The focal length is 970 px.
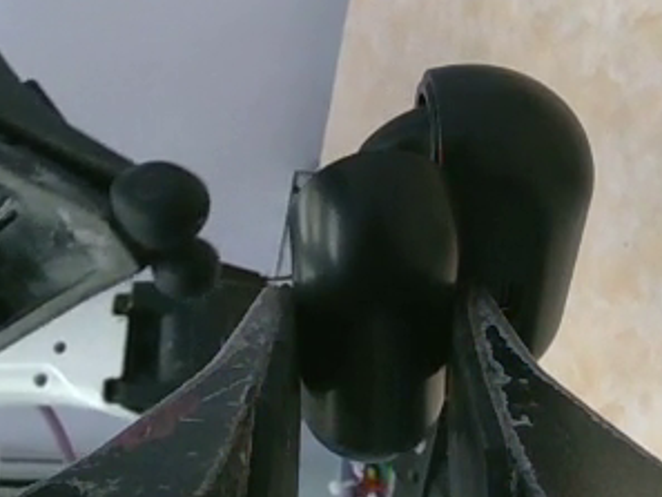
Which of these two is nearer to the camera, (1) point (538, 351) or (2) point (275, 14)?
(1) point (538, 351)

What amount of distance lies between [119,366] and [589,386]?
0.253m

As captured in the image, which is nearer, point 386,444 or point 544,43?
point 386,444

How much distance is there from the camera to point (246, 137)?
2.735ft

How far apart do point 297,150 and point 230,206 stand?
76mm

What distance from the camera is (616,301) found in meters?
0.362

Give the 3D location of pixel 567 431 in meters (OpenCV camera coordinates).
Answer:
(0.023, 0.018, 0.094)

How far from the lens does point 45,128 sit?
0.199 m

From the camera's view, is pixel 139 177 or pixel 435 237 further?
pixel 139 177

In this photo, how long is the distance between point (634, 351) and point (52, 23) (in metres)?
0.573

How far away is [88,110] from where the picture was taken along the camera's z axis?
2.614 feet

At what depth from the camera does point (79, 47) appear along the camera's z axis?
2.551 feet

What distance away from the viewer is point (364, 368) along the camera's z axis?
0.132m

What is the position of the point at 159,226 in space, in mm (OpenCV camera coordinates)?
(-30, -4, 175)

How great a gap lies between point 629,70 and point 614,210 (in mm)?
56

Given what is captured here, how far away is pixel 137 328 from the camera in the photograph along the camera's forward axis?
0.521 m

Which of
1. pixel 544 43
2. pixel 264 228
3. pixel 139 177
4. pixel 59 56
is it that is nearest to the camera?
pixel 139 177

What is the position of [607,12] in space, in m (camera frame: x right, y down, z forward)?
(0.114, -0.097, 0.384)

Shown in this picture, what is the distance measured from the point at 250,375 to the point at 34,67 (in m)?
0.720

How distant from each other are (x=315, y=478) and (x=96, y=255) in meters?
0.540

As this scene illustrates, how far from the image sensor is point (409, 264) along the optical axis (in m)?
0.123

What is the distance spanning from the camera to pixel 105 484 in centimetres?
8.1

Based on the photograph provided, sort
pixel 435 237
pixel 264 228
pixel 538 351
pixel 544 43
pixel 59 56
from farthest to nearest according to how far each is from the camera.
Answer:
pixel 264 228 → pixel 59 56 → pixel 544 43 → pixel 538 351 → pixel 435 237
